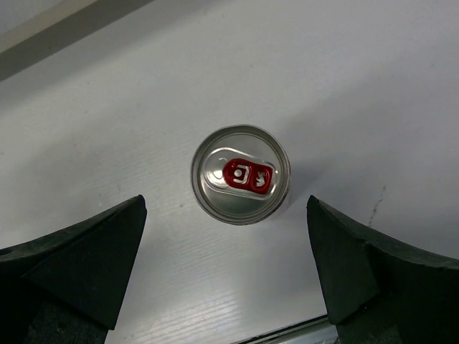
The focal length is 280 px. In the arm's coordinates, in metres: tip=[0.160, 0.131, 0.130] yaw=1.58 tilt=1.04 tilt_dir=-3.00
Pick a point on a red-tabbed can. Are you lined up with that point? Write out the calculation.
Red-tabbed can: pixel (241, 164)
Where the gripper would land if lowered straight down: (225, 205)
Error right in the image: about 0.010 m
Error up in the image: about 0.021 m
Image right, in the arm's axes = (cos(yaw), sin(yaw)) = (cos(1.58), sin(1.58)) = (-0.009, 1.000)
Image up, in the arm's axes = (-sin(yaw), cos(yaw)) = (-1.000, -0.009)
Move = error right * image right + error up * image up = 0.010 * (-0.009, 1.000) + 0.021 * (-1.000, -0.009) = (-0.021, 0.010) m
Target = tip + move = (0.160, 0.131) + (-0.021, 0.010) = (0.139, 0.141) m
Length of the move = sqrt((-0.021)^2 + 0.010^2) = 0.023 m
Lined up (within 0.02 m)? 0.023 >= 0.02, so no
